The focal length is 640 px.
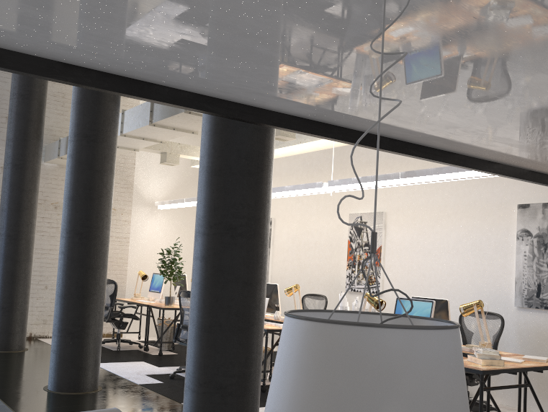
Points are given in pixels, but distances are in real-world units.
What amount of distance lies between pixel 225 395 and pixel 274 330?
3.24 m

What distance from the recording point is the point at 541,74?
2.68 meters

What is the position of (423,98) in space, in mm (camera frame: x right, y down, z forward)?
(729, -522, 3130)

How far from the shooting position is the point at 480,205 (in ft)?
26.1

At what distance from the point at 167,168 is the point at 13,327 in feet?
14.3

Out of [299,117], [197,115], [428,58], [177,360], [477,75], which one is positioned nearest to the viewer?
[428,58]

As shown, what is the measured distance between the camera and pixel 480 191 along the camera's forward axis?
26.1ft

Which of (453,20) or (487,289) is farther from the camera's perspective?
(487,289)

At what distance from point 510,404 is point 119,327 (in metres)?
5.90

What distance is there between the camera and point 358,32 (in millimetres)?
2324

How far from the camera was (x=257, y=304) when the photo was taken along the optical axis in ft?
14.2

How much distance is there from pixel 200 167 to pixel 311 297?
5.49 meters

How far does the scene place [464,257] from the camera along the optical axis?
8.05 meters

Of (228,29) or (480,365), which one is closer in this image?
(228,29)

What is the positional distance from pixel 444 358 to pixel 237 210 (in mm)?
3253

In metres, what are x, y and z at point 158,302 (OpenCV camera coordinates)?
(-1.88, 1.57, 10.36)

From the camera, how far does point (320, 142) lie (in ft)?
27.6

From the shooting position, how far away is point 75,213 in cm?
680

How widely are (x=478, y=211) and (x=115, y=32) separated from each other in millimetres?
6377

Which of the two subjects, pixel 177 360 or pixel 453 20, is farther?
pixel 177 360

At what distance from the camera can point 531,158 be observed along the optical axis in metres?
4.46

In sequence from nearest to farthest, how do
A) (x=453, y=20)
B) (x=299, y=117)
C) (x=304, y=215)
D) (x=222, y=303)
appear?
(x=453, y=20) → (x=299, y=117) → (x=222, y=303) → (x=304, y=215)

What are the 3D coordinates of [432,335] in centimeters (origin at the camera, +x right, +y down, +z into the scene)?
(27, 22, 107)
